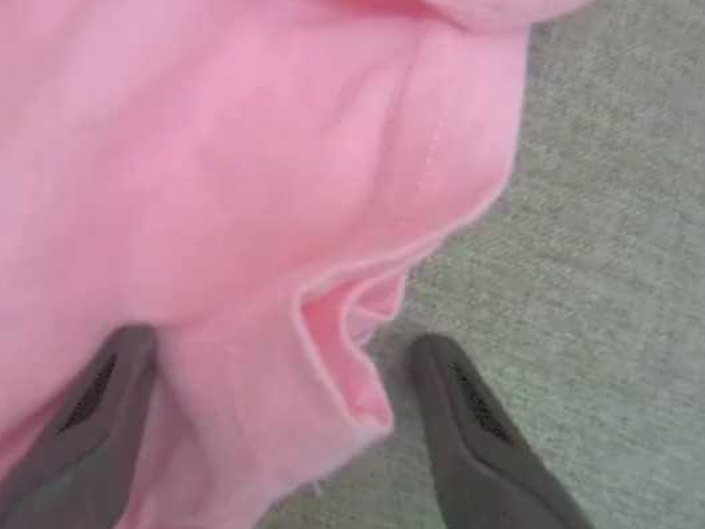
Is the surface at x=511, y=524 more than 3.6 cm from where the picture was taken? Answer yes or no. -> Yes.
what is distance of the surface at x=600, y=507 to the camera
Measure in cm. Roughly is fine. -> Approximately 11 cm.
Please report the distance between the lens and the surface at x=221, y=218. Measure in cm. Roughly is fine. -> Approximately 10 cm.
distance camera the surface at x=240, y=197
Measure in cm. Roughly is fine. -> Approximately 10 cm.
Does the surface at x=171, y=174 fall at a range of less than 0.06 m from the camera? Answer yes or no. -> No.
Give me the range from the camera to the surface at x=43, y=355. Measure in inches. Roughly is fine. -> Approximately 4 in.
